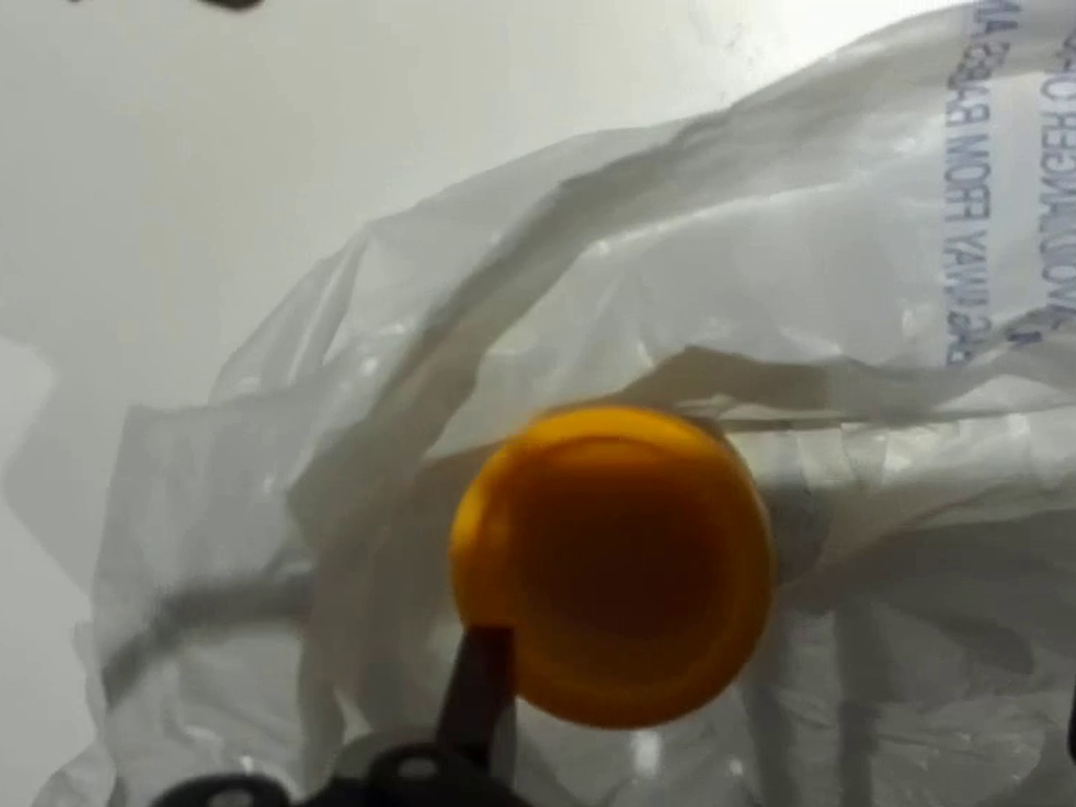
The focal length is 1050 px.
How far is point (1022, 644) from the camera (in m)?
0.191
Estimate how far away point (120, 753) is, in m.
0.153
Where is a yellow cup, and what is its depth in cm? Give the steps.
Position in the image: (614, 564)
Opposite edges: (448, 567), (775, 567)
Apparent size = 775 - 448 = 327 px
True size ≈ 4.9 cm
Depth = focal length × true size / apparent size = 1050 × 4.9 / 327 = 15.7 cm
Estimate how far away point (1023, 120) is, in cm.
13.6
